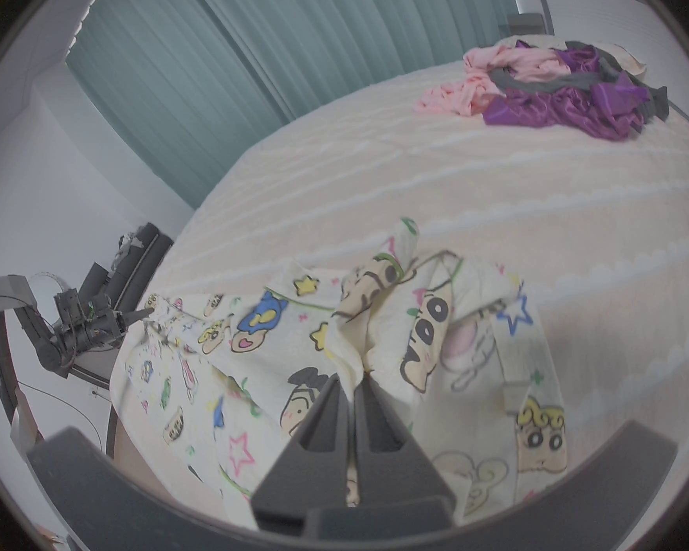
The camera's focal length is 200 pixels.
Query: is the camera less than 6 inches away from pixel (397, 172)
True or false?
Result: False
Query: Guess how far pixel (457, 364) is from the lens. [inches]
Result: That's 4.0 inches.
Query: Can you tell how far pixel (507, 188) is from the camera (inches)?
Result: Depth: 5.8 inches.
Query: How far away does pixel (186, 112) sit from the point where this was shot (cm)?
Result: Close to 110.1 centimeters.
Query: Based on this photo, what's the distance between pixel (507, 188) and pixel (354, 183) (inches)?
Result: approx 7.2 inches
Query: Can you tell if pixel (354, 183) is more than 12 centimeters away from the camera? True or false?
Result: True
